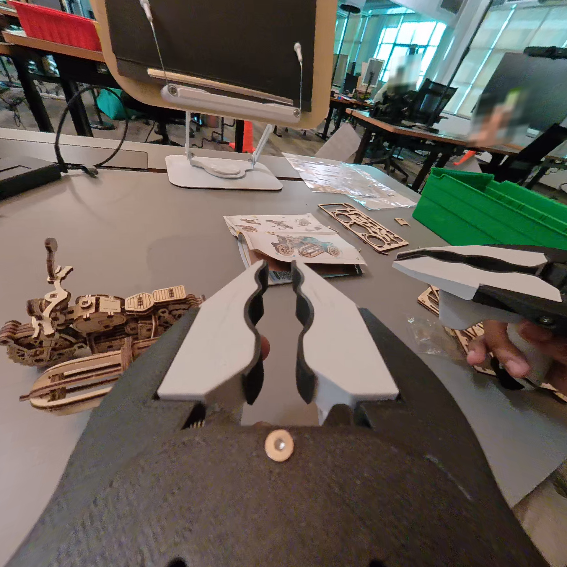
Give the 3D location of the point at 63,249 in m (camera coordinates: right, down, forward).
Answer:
(-0.243, -0.037, 0.262)

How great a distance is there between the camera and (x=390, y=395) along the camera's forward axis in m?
0.064

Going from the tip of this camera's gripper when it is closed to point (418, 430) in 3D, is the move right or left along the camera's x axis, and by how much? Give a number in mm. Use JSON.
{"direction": "right", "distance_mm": 32}

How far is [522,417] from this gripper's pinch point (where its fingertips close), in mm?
269

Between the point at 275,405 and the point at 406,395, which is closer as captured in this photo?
the point at 406,395

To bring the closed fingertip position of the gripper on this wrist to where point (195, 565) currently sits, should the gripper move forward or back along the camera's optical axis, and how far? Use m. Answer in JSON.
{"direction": "back", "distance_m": 0.116}

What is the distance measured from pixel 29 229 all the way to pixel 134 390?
0.342m

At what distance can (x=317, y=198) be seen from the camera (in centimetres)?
51.5

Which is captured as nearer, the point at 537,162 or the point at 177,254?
the point at 177,254

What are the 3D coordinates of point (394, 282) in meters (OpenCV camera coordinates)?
(0.158, -0.001, 0.339)

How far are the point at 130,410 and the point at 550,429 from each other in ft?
1.106

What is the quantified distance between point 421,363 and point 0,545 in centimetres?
21.0

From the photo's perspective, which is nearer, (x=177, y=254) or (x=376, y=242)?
(x=177, y=254)

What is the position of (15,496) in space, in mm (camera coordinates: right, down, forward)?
(-143, 113, 127)

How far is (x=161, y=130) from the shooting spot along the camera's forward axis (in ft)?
6.626

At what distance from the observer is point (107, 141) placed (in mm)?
520

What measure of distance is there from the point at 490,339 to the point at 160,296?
0.277m

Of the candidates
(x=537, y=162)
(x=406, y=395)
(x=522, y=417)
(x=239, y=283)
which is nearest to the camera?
(x=406, y=395)

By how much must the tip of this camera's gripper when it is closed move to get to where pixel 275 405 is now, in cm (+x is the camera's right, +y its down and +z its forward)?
(-0.7, 11.0, 3.4)

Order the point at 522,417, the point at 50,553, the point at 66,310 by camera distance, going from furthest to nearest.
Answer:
the point at 522,417
the point at 66,310
the point at 50,553

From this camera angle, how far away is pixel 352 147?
8.239ft

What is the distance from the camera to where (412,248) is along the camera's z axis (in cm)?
42.9

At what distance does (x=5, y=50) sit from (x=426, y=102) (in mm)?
3303

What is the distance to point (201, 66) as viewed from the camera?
33.6 cm

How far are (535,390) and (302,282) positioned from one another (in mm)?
305

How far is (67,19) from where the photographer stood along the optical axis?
1.055m

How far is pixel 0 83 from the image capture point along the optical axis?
2893 millimetres
